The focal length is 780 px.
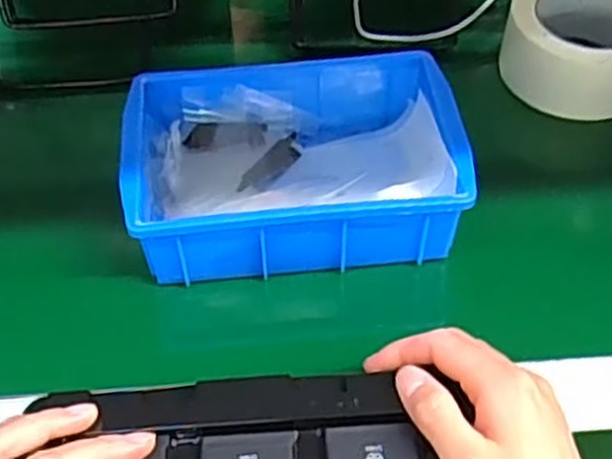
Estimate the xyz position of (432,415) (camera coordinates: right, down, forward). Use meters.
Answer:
(0.057, 0.083, 0.348)

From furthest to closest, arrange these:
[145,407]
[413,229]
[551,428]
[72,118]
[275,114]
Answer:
[72,118] > [275,114] > [413,229] > [145,407] > [551,428]

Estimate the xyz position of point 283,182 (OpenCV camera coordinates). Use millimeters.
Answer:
(-15, -31, 505)

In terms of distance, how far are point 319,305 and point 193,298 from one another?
0.264 feet

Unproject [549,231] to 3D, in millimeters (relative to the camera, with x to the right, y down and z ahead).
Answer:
(208, 2, 669)

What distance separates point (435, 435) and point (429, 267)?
160 mm

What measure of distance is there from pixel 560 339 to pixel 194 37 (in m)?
0.412

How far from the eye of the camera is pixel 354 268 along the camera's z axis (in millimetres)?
482

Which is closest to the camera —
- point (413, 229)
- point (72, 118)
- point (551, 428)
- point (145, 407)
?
point (551, 428)

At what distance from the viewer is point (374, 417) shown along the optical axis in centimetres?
37.0

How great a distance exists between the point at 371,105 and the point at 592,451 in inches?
10.45

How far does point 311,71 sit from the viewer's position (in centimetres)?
53.2

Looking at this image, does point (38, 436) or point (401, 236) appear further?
point (401, 236)

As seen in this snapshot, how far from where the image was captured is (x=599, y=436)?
0.406m

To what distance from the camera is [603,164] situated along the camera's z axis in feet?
2.060

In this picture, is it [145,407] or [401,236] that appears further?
[401,236]

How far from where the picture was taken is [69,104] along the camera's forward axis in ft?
2.303

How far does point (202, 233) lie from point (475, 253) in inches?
13.69

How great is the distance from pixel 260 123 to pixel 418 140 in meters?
0.107

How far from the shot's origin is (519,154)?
672 mm

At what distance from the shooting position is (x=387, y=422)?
37.1cm

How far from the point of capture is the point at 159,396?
385mm

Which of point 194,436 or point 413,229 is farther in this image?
point 413,229
